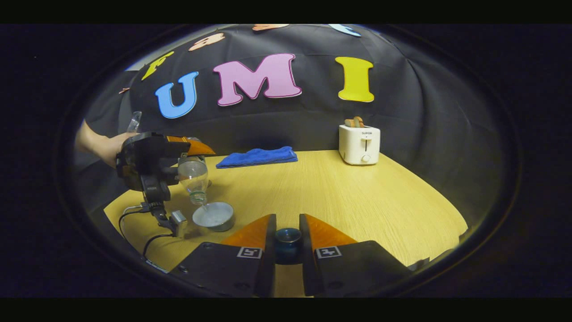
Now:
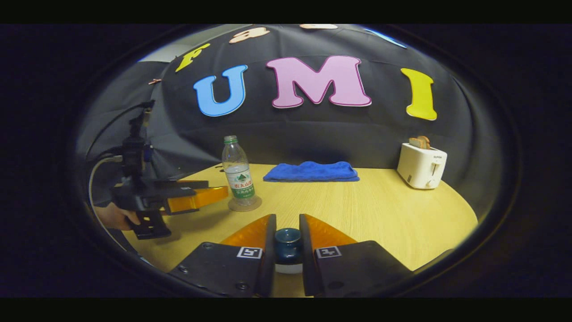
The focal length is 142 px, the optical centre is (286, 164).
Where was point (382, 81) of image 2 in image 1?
[315, 71]
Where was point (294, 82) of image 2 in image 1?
[234, 83]
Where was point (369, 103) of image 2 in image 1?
[299, 92]
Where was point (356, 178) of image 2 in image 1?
[295, 159]
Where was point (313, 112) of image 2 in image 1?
[252, 106]
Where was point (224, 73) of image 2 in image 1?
[179, 80]
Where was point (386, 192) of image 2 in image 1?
[319, 169]
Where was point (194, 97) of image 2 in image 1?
[156, 102]
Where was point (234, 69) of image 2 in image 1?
[187, 76]
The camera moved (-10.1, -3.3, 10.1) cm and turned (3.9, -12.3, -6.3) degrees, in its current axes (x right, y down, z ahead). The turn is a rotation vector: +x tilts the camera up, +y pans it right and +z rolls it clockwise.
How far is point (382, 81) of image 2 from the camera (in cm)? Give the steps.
In image 1: (315, 71)
Lens distortion: too large to triangulate
Depth by eye ≈ 37.0 cm
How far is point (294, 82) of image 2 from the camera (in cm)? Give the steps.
In image 1: (234, 83)
Lens distortion: too large to triangulate
Depth by eye ≈ 48.5 cm
